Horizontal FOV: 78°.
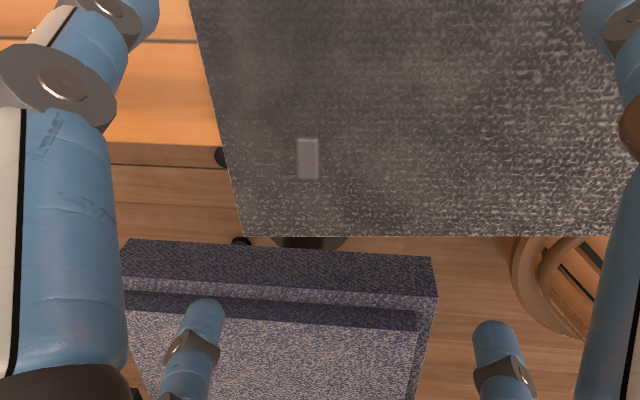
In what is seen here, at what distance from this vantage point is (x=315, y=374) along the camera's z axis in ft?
2.104

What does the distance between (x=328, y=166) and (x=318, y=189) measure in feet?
0.062

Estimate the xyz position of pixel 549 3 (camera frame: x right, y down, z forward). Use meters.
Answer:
(0.110, -0.095, 0.189)

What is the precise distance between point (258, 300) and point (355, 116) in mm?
446

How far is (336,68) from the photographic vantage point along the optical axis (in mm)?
215

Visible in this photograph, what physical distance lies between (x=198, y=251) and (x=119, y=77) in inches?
23.23

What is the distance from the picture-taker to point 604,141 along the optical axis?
22.4 centimetres

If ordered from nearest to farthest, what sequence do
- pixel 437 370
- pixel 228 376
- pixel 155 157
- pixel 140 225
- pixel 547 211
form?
1. pixel 547 211
2. pixel 228 376
3. pixel 155 157
4. pixel 140 225
5. pixel 437 370

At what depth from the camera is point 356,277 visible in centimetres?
60.8

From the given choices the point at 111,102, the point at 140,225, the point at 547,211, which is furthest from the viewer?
the point at 140,225

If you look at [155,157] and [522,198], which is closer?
[522,198]

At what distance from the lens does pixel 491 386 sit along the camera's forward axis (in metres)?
0.170

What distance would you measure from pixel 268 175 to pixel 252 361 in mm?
477

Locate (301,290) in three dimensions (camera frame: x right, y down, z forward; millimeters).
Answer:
(-28, 137, 593)

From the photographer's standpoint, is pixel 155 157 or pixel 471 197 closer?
pixel 471 197

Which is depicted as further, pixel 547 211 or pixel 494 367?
pixel 547 211

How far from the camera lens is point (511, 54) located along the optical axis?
8.00 inches

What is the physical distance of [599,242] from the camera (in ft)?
2.562

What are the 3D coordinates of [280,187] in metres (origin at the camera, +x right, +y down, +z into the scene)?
(-0.026, -0.008, 0.262)

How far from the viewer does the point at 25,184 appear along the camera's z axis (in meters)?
0.062

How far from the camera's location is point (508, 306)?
4.464ft

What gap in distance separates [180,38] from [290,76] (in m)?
0.064

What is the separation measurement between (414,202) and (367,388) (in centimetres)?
49.9
